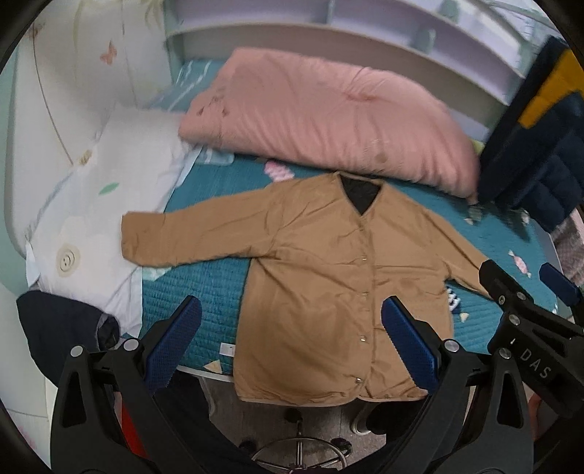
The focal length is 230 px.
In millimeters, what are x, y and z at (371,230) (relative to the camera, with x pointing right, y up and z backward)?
(191, 10, -517)

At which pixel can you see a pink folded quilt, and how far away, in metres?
[328, 109], 0.521 metres

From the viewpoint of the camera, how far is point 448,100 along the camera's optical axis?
0.796m

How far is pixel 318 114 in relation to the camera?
0.521 meters

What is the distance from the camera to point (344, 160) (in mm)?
568

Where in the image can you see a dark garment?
(61, 328)

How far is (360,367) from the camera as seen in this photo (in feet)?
1.109

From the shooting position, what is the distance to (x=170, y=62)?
72.4cm

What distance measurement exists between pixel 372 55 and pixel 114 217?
3.687ft

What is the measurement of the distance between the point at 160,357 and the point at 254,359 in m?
0.315

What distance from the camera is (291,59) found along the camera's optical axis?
1.919 ft

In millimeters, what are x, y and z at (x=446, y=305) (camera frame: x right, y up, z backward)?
(356, -164, -407)

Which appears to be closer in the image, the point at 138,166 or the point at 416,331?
the point at 416,331

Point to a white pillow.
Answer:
(102, 197)

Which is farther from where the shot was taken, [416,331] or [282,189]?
[282,189]

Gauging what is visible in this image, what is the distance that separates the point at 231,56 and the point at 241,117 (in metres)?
0.394

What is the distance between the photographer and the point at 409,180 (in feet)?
1.960

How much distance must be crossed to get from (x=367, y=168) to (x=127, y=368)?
24.99 inches

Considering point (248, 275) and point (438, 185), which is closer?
point (248, 275)

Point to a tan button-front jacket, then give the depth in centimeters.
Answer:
(321, 276), 42.7 centimeters

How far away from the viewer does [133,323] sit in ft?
1.146
